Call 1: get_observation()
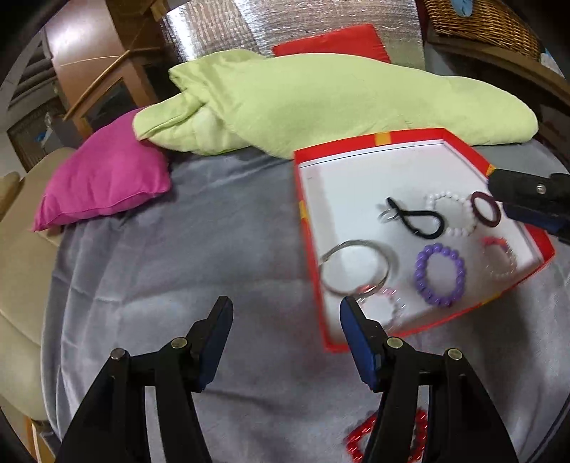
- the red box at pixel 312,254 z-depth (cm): 18.9
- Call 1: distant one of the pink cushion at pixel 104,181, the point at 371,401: pink cushion at pixel 104,181
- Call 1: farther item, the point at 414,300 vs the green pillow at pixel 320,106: green pillow at pixel 320,106
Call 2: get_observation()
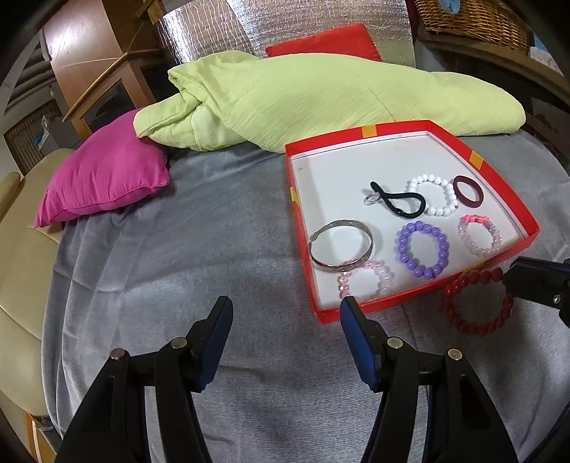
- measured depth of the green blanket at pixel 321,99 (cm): 28.5
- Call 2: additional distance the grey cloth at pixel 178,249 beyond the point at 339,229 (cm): 5.8
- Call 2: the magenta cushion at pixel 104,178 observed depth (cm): 32.0
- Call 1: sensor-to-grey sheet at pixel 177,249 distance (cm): 28.7
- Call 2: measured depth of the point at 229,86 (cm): 28.2
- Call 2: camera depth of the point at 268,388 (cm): 14.5
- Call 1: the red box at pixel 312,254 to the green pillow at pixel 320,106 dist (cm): 22.6
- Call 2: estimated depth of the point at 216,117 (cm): 30.7
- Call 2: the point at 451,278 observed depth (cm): 13.4
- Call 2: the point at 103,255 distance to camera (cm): 34.8
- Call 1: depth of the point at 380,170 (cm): 26.1
